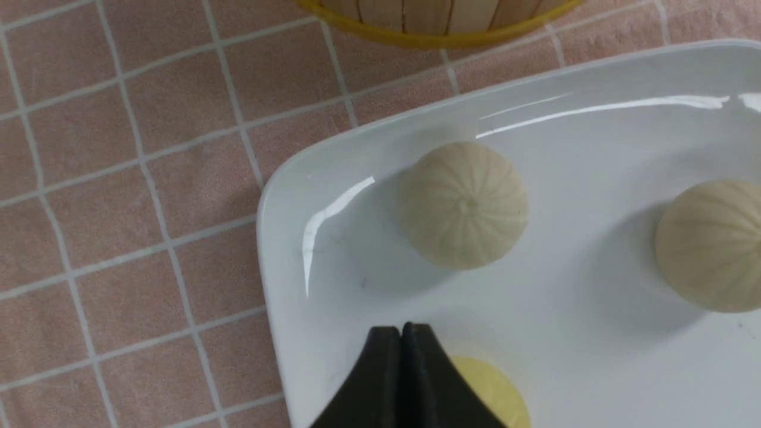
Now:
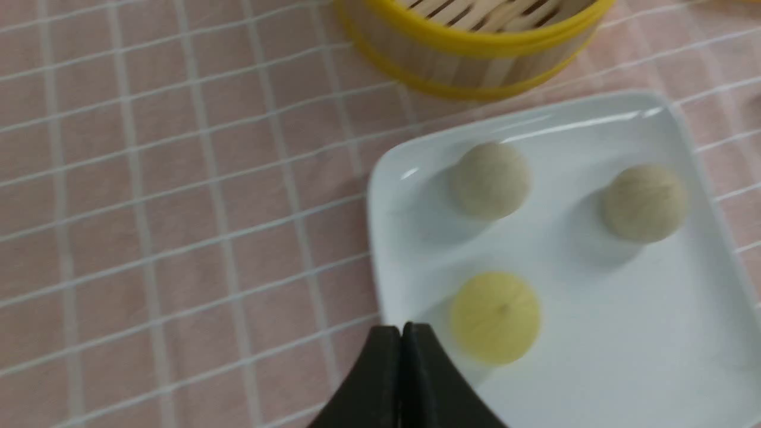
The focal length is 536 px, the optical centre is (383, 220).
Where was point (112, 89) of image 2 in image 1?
out of view
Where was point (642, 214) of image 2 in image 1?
[720, 276]
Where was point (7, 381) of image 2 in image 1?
out of view
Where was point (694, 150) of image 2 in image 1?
out of view
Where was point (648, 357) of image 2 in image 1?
out of view
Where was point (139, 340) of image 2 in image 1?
out of view
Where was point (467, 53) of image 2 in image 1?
out of view
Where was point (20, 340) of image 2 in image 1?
out of view
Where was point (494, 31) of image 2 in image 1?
out of view
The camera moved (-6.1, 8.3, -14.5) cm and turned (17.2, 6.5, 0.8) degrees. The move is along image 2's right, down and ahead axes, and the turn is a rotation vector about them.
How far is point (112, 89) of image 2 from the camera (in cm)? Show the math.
Same point in image 1: out of view, so can't triangulate
Estimated depth ≈ 39.3 cm
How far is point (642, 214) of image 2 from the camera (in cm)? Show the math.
Same point in image 1: (720, 276)
Lens distortion: small
Corrected for the turn = (720, 276) rotated by (-17.2, -6.5, -0.8) degrees = (664, 435)
Shift in y = 435 − 214 = 221 px
Pixels from centre = 435 − 220 = 215 px
Depth = (focal length × move down − pixels from centre × move ahead) / shift = (536 × 8.3 − 215 × (-14.5)) / 221 = (4448.8 − (-3117.5)) / 221 = 7566.3 / 221 = 34.2 cm
